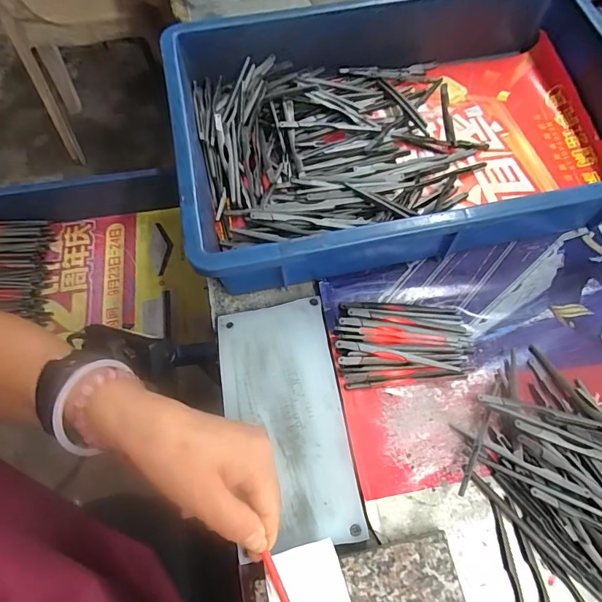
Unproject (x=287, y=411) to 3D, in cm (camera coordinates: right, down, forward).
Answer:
(-1.0, 9.0, 32.7)

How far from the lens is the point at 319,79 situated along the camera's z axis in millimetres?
478

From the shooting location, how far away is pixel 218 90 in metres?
0.475

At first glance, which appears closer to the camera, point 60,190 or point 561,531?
point 561,531

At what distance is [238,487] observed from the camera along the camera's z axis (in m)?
0.251

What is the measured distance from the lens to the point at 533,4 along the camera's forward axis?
477 mm

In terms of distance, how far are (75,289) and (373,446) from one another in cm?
49.0

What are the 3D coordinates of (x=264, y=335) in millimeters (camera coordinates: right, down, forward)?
(-31, 31, 357)

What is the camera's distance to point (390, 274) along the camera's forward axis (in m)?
0.385

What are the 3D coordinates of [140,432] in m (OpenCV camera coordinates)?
(-0.094, 0.078, 0.244)

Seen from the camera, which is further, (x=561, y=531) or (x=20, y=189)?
(x=20, y=189)

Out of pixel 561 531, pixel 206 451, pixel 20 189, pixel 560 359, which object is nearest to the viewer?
pixel 206 451

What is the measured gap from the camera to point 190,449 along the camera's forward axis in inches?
9.54

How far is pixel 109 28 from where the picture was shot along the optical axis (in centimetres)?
103.3

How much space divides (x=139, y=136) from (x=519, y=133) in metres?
1.301

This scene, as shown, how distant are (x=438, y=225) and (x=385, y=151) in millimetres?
150

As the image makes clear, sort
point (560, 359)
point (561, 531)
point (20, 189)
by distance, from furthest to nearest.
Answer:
1. point (20, 189)
2. point (560, 359)
3. point (561, 531)

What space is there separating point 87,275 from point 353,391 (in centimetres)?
46.1

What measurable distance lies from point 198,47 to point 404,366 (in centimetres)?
37.6

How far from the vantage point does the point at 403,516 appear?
0.292 m

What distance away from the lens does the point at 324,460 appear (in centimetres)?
31.0

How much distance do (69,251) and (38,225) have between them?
0.060m
